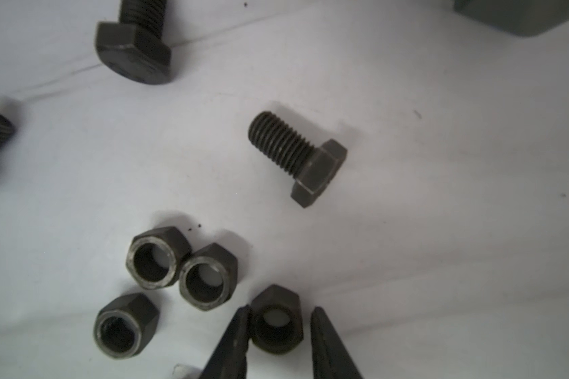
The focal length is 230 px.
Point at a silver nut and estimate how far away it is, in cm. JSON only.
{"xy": [153, 275], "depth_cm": 9.2}
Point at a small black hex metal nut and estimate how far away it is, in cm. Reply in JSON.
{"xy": [128, 319], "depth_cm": 9.0}
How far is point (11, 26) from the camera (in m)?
0.09
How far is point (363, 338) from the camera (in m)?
0.10
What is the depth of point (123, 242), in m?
0.10
